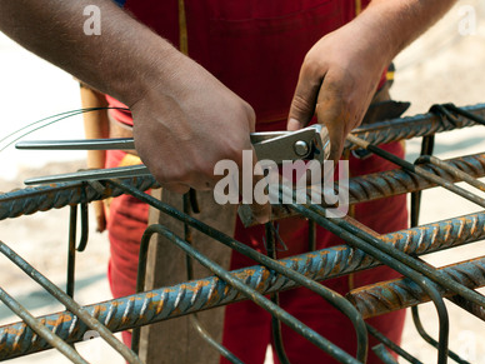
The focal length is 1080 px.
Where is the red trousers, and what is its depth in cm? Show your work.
Position in the image: (295, 300)
Endpoints: (113, 255), (403, 313)
Span in the image = √((403 - 113)² + (313 - 255)²) = 296 px
Actual span ≈ 34.7 cm
Distance from the camera = focal length × actual span / span in the image = 1080 × 34.7 / 296 = 126.6 cm
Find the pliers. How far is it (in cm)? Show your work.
Position in the image: (261, 146)
Endpoints: (16, 146), (329, 141)
Span in the image = √((329 - 16)² + (146 - 141)²) = 313 px
Actual span ≈ 26.2 cm
Distance from the camera = focal length × actual span / span in the image = 1080 × 26.2 / 313 = 90.4 cm
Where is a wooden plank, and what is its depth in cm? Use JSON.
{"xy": [173, 270], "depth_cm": 115.5}
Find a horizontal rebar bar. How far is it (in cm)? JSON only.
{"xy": [416, 182], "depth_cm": 101.2}
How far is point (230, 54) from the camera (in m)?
1.130
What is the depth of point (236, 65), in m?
1.136
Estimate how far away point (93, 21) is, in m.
0.896
